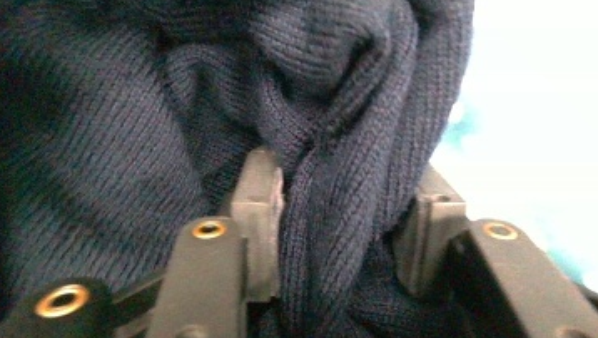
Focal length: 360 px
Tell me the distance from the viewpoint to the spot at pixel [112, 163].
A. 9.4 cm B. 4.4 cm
A.
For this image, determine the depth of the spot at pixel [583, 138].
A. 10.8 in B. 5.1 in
B.
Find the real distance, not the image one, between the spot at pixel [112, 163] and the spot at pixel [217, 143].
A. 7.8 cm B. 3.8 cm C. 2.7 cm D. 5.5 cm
C.
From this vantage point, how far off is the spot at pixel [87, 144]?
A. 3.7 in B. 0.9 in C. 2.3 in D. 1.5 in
A.
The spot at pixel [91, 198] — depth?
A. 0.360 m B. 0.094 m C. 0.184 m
B.
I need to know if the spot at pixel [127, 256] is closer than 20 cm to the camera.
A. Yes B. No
A.
